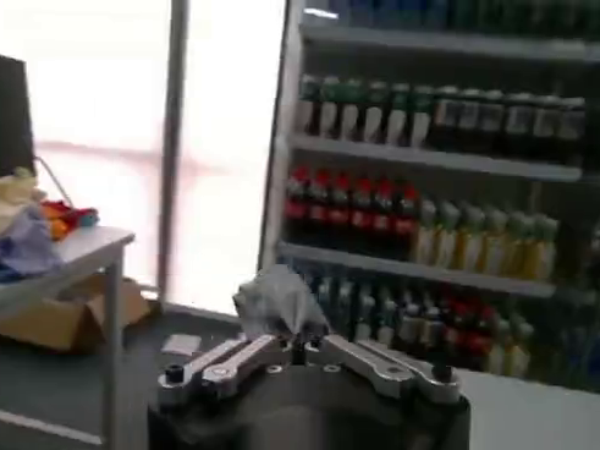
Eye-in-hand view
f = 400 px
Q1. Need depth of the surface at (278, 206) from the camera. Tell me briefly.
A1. The surface at (278, 206) sits 1.35 metres from the camera.

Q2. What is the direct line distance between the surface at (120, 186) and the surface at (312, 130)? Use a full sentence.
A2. The vector from the surface at (120, 186) to the surface at (312, 130) has a length of 1.24 metres.

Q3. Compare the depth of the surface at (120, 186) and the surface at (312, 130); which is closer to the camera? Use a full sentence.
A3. Of the surface at (120, 186) and the surface at (312, 130), the camera is closer to the surface at (312, 130).

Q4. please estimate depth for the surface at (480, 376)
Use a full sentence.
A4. The range from the camera to the surface at (480, 376) is 0.58 metres.

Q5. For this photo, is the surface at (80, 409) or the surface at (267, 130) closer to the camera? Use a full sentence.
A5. From the camera's viewpoint, the closer of the surface at (80, 409) and the surface at (267, 130) is the surface at (80, 409).

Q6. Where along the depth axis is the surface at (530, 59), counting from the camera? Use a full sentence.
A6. The camera's distance to the surface at (530, 59) comes out to 1.26 metres.

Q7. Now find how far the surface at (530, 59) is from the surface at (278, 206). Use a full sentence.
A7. Measured in 3D, the distance from the surface at (278, 206) to the surface at (530, 59) is 0.88 metres.

